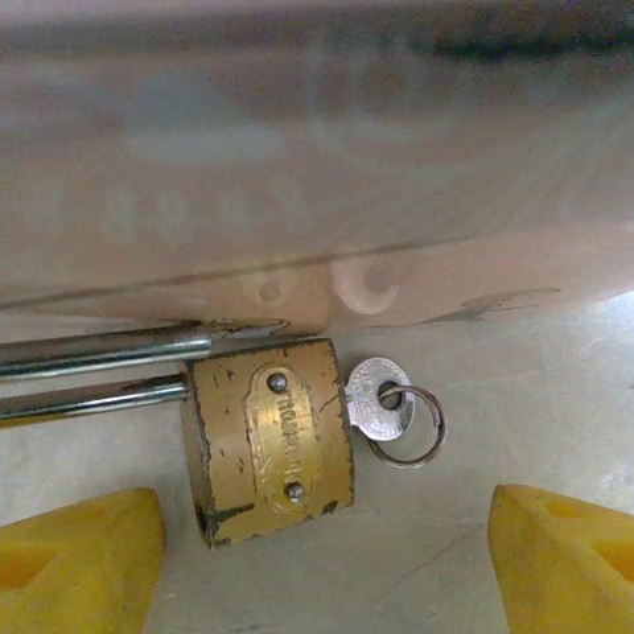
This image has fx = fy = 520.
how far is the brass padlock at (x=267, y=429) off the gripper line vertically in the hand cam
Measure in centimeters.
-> Up 1.9 cm.
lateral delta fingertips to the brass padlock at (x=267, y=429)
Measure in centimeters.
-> Left 0.9 cm.
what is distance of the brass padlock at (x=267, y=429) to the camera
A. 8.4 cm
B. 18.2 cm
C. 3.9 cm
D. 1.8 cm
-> A.
